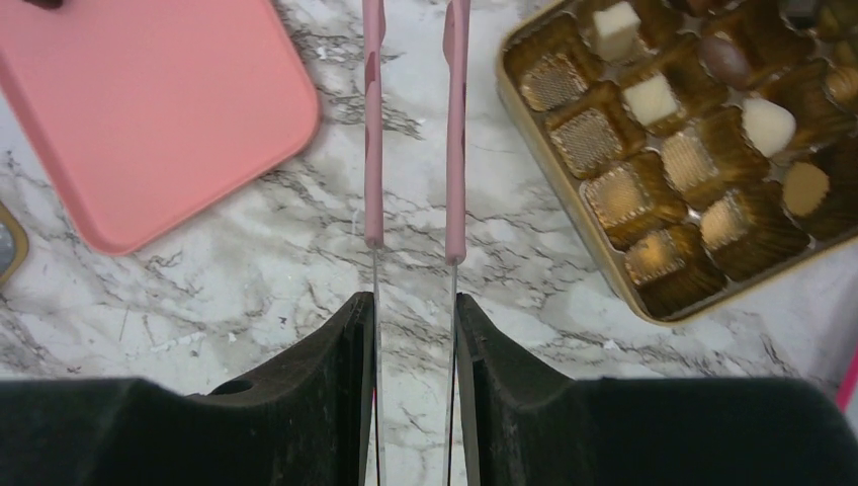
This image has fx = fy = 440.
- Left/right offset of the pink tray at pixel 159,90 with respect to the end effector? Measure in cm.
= 19.7 to the left
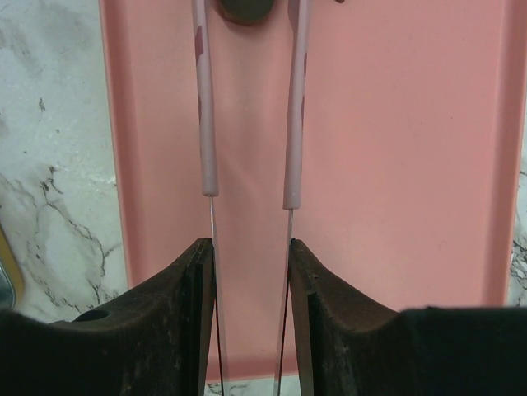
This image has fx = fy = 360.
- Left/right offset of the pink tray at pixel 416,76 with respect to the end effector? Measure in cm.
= 8.9 to the right
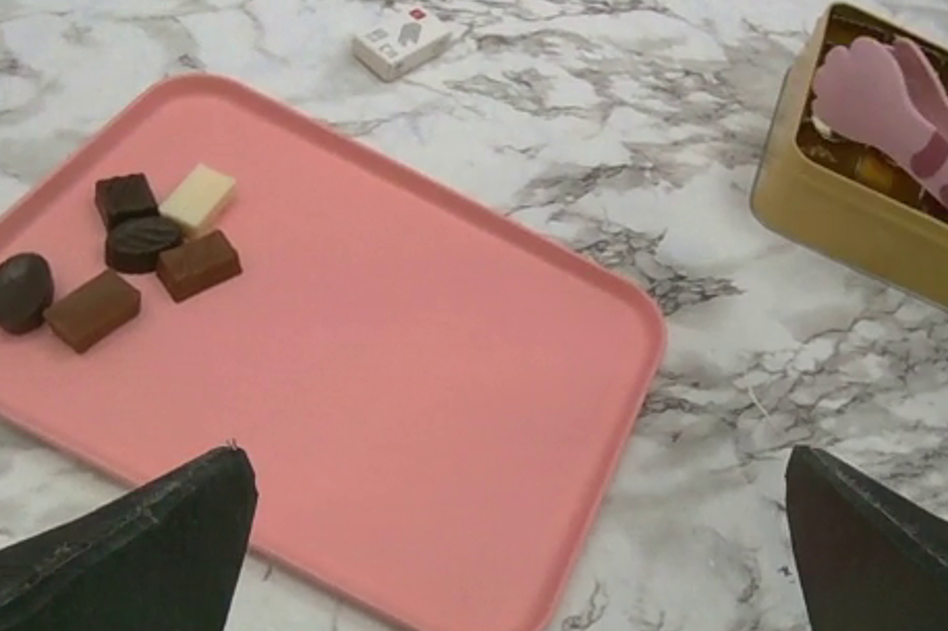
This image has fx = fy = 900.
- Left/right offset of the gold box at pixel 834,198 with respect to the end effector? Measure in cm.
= 17.2 to the right
